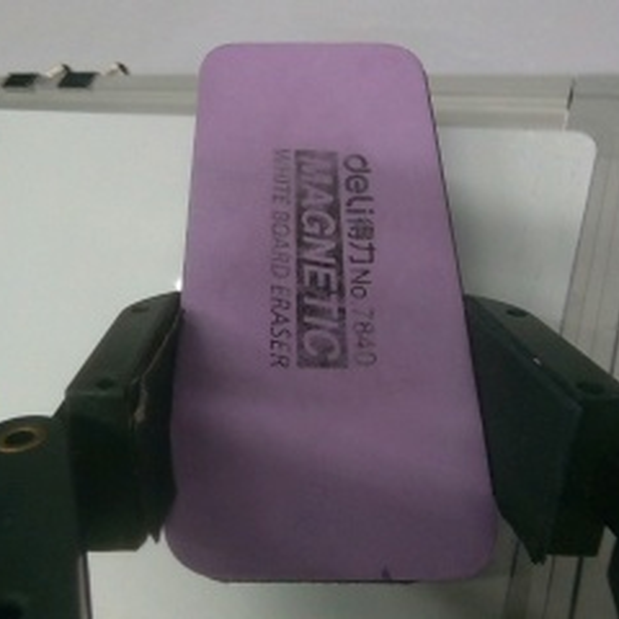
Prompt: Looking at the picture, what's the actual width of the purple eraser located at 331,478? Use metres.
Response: Approximately 0.044 m

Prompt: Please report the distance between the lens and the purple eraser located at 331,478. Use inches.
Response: Approximately 3.1 in

